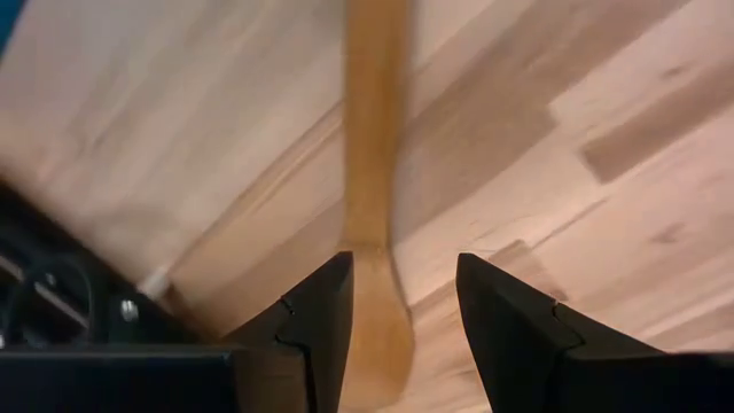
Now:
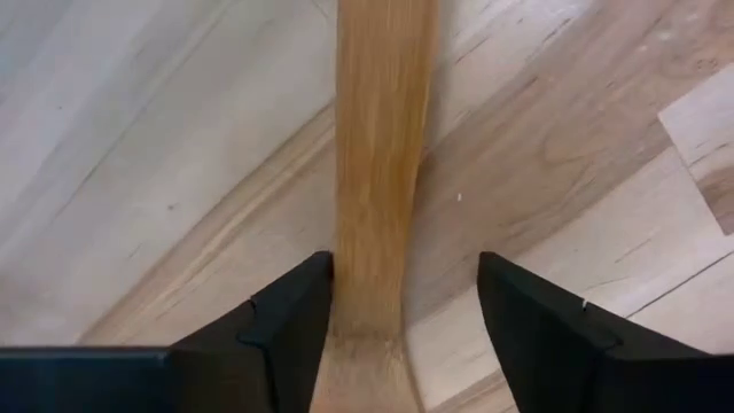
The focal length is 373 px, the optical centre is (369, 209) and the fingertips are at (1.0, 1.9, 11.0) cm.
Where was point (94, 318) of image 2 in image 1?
[196, 235]
